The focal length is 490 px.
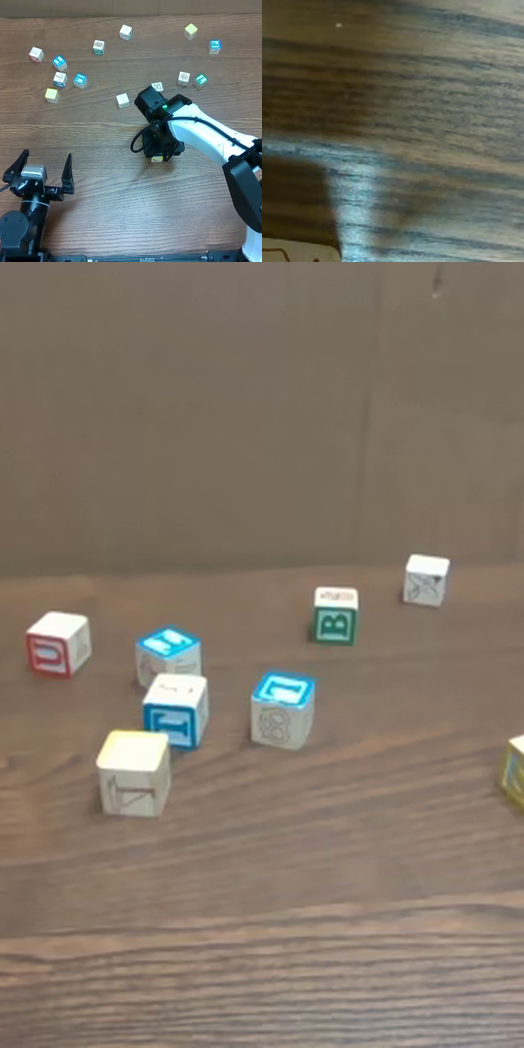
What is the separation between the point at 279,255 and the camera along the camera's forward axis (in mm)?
97

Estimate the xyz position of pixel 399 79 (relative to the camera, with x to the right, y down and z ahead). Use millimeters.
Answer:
(1, -9, 92)

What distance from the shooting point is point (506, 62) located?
9.4 cm

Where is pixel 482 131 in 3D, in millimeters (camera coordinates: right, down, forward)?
(16, 0, 99)

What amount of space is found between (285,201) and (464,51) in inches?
1.79

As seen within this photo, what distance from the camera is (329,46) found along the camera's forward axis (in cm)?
8.8

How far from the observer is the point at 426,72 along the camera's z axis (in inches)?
3.64

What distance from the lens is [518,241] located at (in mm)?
111

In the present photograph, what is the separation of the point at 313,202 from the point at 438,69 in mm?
36

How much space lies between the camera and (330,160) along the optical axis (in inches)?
3.84

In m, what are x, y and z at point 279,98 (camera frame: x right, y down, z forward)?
(-0.021, -0.006, 0.091)

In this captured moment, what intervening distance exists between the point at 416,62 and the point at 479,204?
33 mm

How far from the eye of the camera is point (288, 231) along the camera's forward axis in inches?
4.08

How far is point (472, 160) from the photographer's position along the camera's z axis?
0.333ft

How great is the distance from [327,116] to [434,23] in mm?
25

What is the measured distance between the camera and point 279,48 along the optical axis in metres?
0.087
